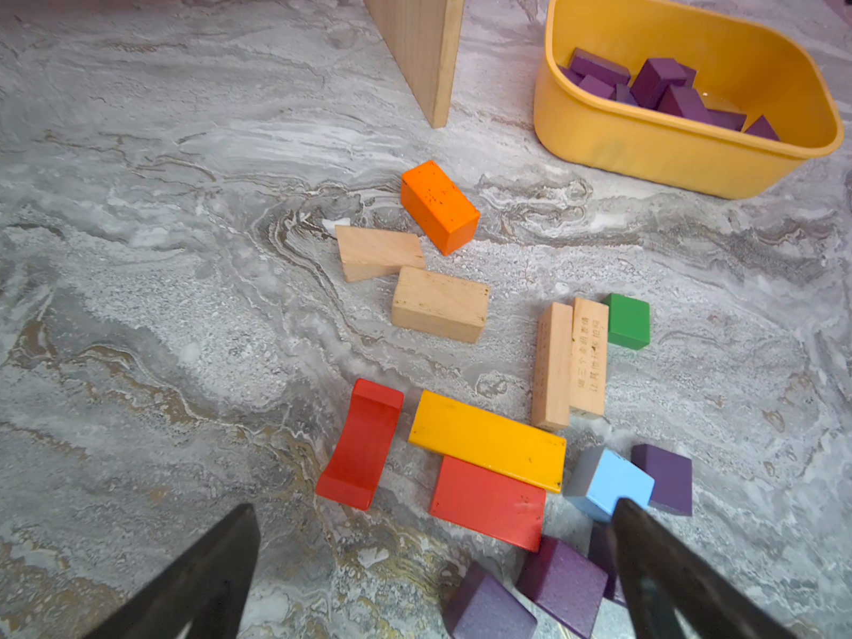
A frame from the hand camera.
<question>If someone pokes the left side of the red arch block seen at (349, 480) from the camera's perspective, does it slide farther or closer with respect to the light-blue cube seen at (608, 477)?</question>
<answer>closer</answer>
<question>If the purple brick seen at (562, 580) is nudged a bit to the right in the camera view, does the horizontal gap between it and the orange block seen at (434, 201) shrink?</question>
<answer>no</answer>
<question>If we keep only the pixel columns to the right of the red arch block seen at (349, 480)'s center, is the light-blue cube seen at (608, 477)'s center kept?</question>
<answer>yes</answer>
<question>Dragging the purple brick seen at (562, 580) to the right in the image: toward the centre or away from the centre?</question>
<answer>away from the centre</answer>
